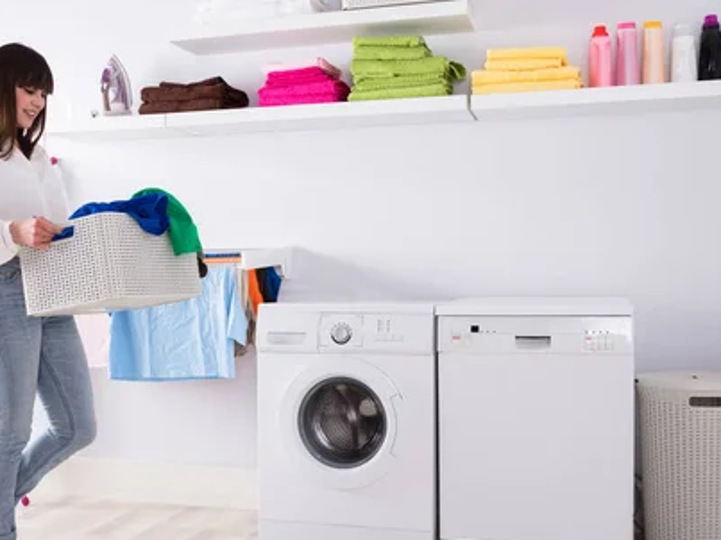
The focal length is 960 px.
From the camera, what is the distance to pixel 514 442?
2.78m

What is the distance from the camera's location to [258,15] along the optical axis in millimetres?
3371

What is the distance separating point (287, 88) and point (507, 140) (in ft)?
2.59

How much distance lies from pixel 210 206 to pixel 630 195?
155 cm

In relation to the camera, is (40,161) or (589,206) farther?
(589,206)

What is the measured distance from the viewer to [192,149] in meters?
3.71

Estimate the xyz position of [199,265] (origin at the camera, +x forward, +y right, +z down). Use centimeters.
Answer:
(273, -46, -1)

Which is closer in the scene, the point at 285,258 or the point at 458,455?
the point at 458,455

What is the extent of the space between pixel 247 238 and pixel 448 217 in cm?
77

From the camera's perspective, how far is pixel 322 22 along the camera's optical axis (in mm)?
3284

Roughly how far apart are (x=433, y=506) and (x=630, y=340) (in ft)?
2.50

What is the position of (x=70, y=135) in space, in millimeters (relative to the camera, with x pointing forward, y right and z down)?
(3767, -1127, -525)

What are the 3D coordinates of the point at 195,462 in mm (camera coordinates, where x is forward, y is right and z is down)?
(3671, -629, 736)

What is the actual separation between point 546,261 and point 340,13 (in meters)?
1.10

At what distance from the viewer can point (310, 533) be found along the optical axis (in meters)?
2.96

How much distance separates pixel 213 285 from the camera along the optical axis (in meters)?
3.23

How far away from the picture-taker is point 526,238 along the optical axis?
3.34 meters

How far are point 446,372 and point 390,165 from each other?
3.11 feet

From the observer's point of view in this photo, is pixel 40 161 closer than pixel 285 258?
Yes

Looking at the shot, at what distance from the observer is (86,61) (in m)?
3.81

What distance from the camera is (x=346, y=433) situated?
303 centimetres
